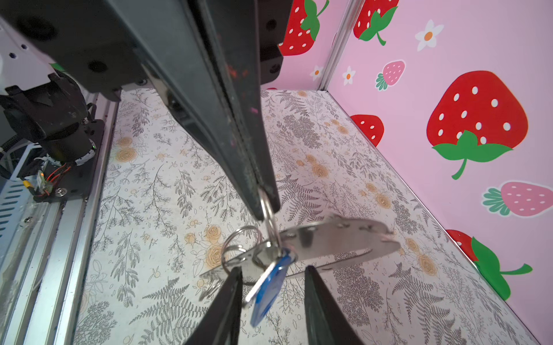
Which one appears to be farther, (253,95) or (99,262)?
(99,262)

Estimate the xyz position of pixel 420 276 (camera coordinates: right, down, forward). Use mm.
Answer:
(298, 204, 389)

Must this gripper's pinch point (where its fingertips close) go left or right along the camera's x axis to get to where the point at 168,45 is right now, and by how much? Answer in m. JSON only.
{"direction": "left", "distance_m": 0.030}

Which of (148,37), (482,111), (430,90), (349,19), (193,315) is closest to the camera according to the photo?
(148,37)

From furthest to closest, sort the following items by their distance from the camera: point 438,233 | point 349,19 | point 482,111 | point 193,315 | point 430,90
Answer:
point 349,19
point 430,90
point 438,233
point 482,111
point 193,315

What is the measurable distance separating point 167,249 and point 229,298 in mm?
309

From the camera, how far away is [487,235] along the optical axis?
0.431 metres

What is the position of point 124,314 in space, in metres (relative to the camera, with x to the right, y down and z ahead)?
(-0.203, 0.187, 0.263)

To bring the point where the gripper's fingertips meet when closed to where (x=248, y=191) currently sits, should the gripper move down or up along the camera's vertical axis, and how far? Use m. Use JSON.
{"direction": "up", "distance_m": 0.043}

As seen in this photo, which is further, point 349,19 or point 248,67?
point 349,19

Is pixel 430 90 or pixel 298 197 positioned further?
pixel 430 90

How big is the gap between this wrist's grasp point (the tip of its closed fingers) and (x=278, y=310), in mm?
261

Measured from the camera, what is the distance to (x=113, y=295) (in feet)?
0.896

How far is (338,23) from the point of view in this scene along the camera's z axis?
2.281 ft

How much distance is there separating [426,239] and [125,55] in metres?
0.590

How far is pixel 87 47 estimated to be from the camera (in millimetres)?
67

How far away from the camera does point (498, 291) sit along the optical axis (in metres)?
0.422

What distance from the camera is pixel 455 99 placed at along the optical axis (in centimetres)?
46.0

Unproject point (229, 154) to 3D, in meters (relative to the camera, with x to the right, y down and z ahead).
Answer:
(-0.014, -0.004, 0.065)

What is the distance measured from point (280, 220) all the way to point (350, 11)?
703 millimetres

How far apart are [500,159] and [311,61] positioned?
24.37 inches

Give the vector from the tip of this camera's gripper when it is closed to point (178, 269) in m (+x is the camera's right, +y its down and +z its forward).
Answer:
(-0.150, 0.102, 0.215)

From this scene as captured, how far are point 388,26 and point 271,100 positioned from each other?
0.408 meters

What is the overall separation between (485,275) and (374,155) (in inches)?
14.01

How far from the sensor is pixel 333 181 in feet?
1.640

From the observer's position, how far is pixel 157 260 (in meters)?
0.310

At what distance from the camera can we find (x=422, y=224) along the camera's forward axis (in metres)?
0.473
